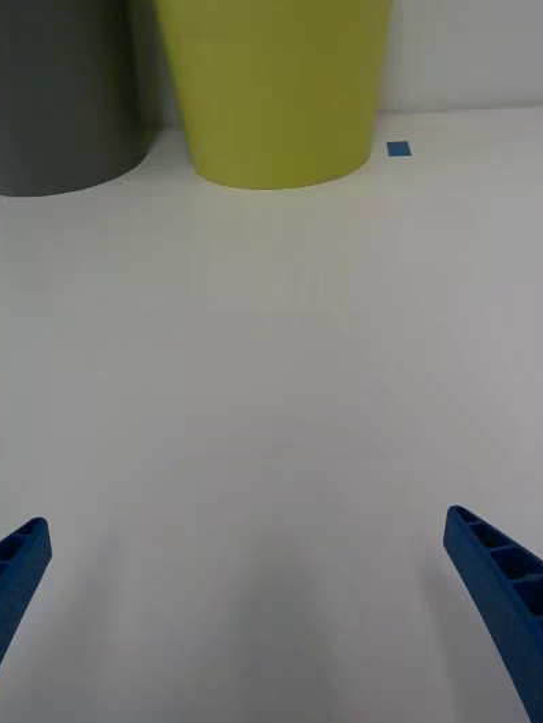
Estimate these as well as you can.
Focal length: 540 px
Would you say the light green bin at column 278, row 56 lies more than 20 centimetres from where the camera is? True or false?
true
